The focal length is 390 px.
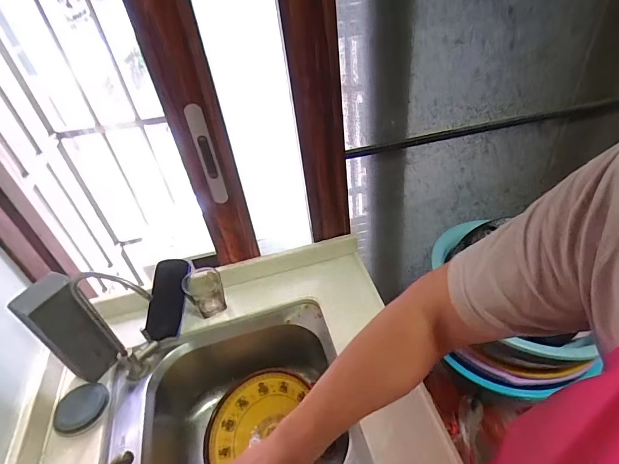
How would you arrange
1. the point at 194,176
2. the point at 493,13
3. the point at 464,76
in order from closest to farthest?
the point at 493,13 < the point at 464,76 < the point at 194,176

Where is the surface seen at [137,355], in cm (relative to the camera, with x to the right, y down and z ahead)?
(-31.5, 22.9, 76.3)

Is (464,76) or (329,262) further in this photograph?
(329,262)

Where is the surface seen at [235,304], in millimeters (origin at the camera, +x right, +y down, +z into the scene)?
(-152, 152, 844)

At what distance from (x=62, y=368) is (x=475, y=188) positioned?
923 millimetres

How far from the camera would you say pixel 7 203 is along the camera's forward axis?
768mm

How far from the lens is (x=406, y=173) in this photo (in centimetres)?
85.2

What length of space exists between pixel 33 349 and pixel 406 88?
79.9 centimetres

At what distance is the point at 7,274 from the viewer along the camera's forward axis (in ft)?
2.343

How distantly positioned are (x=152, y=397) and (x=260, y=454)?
1.084 feet

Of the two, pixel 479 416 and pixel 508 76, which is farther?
pixel 479 416

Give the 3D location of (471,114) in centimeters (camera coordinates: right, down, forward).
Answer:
(33.4, -24.1, 77.3)

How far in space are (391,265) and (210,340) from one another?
49.0cm

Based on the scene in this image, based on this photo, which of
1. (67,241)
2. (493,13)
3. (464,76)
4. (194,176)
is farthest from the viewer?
(67,241)

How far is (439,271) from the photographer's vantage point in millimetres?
410

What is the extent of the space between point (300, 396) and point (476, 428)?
461 mm

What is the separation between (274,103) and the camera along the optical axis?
105.1 cm

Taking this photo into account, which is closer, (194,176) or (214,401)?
(194,176)

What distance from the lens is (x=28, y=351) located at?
71.9 centimetres

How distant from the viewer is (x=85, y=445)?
659 millimetres

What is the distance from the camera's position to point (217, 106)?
2.437 ft

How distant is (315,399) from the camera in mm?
444

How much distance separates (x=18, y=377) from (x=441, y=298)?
706 mm
